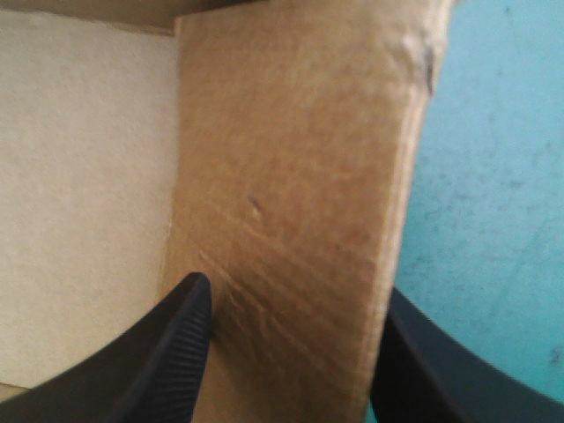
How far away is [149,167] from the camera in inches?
7.46

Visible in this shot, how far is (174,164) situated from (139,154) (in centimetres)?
1.6

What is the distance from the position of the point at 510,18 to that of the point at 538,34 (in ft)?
0.041

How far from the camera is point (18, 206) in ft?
0.650

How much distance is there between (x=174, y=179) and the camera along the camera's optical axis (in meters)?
0.185

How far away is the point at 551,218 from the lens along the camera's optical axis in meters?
0.176

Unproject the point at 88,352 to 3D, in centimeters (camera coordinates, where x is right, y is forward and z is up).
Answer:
(-9.0, 20.5, -7.5)

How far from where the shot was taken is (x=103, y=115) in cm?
18.9

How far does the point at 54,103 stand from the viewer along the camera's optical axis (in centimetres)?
19.1

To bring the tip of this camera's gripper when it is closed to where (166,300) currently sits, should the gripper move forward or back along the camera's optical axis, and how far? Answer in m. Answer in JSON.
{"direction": "back", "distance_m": 0.022}

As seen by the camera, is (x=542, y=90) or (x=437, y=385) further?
(x=542, y=90)

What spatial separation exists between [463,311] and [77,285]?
170 millimetres

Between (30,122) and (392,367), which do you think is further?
(30,122)

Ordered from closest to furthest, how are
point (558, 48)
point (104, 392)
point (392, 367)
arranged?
point (104, 392) → point (392, 367) → point (558, 48)

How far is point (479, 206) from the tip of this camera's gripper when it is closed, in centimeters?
10.0

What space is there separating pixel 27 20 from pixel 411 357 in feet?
0.651

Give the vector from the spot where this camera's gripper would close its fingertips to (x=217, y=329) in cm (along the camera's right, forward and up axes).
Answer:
(-2.1, 1.3, -1.1)

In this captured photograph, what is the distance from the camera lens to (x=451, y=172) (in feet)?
0.581

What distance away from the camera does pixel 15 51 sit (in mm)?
189

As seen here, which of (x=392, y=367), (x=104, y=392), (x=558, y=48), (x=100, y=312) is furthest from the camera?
(x=100, y=312)

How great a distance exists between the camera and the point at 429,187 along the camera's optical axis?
0.587 feet

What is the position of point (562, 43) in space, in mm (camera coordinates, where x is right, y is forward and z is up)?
(108, 167, 56)

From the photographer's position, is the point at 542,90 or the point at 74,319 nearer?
the point at 542,90

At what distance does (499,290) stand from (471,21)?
10.8 centimetres

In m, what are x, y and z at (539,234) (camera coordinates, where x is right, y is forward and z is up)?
(0.104, 0.177, -0.018)

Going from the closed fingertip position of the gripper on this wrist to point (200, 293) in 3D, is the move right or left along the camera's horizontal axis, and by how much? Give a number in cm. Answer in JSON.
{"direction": "left", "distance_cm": 2.1}

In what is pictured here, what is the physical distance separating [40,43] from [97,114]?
0.038 metres
